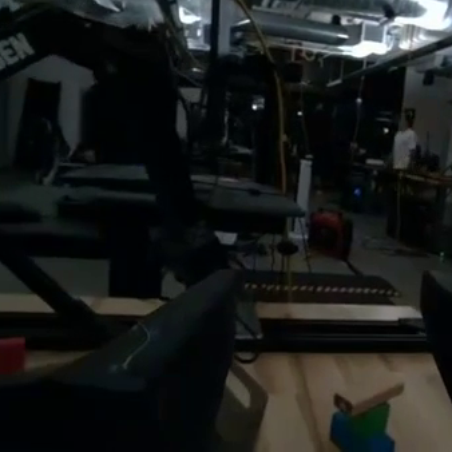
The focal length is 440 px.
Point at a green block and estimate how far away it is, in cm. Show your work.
Location: (369, 424)
Opposite edges: (353, 431), (387, 416)
Size in pixels = sqrt((387 - 353)**2 + (431 - 416)**2) = 37 px
Actual size ~ 3.6 cm
Distance from the camera = focal length * actual size / size in pixels = 440 * 3.6 / 37 = 42.8 cm
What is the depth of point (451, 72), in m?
5.13
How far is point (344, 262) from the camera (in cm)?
387.0
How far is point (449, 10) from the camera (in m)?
4.14
